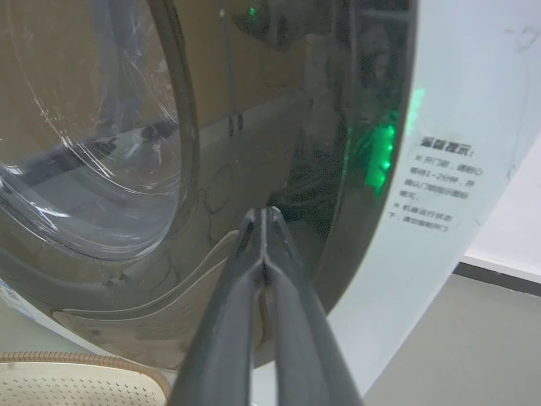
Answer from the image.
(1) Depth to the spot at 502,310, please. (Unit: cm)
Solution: 69.5 centimeters.
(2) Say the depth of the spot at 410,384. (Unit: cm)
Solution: 52.3 centimeters.
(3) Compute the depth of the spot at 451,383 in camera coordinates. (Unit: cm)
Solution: 53.2 centimeters.
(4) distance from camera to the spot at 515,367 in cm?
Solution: 57.1 centimeters.
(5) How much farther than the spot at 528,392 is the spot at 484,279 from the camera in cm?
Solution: 20.4 centimeters.
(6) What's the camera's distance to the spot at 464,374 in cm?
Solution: 55.1 centimeters.
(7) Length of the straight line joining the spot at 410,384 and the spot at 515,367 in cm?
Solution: 25.5 centimeters.
